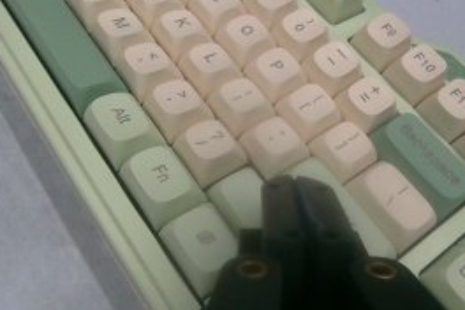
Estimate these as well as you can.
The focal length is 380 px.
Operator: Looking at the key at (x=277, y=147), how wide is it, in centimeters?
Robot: 1.7 cm.
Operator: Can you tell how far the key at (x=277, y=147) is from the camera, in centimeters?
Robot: 12.0 cm.
